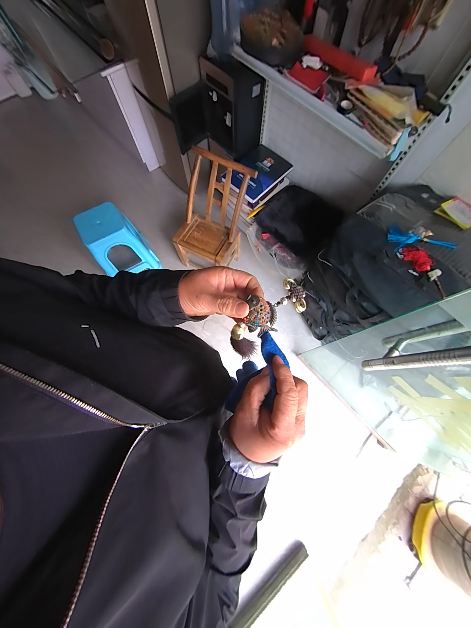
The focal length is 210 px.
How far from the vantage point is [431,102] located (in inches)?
29.78

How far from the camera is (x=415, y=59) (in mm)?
763

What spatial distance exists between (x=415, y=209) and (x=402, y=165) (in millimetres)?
246

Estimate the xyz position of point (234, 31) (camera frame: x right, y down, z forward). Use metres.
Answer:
(-0.006, -1.391, 1.011)

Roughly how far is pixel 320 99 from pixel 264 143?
80.6 cm

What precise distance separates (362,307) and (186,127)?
1.762 metres

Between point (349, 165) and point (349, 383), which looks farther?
point (349, 383)

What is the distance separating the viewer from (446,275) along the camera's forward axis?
0.784 metres

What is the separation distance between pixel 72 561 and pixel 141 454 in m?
0.077

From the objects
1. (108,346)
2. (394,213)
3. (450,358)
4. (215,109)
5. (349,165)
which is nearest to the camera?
(108,346)

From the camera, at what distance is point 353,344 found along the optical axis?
4.689 ft

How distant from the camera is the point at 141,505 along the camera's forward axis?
17.5 cm

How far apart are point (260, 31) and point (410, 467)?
2412 mm

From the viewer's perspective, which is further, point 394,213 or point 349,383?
point 349,383

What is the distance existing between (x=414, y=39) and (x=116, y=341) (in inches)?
52.78

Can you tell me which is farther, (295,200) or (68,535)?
(295,200)

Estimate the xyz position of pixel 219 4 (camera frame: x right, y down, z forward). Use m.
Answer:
(-0.076, -1.444, 0.958)

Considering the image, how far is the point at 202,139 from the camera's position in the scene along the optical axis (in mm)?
1589

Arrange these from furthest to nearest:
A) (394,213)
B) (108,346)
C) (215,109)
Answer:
(215,109) → (394,213) → (108,346)

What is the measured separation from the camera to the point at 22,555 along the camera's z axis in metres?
0.117

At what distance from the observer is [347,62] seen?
83.4cm

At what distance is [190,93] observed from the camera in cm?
133.5

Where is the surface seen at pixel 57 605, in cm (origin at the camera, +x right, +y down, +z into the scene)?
(-9.3, 15.2, 10.7)
